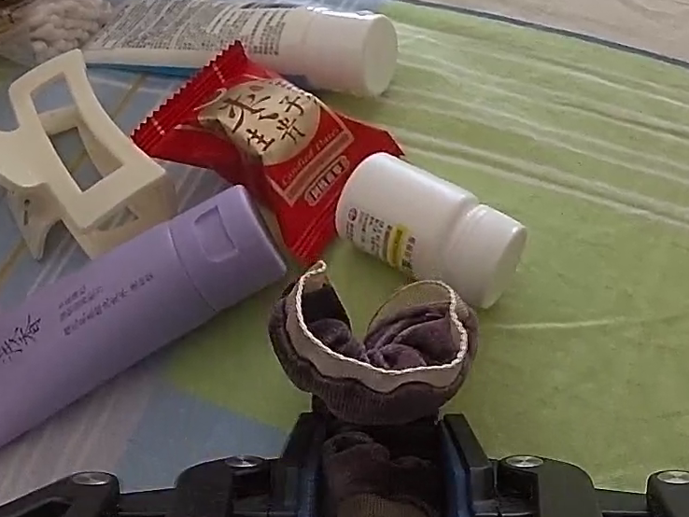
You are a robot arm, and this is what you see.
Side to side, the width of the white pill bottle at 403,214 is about 2.7 centimeters.
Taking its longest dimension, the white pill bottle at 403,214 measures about 5.2 centimeters.
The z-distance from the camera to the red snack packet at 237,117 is 20.4 centimeters.
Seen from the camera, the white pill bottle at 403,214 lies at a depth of 18.8 centimeters.
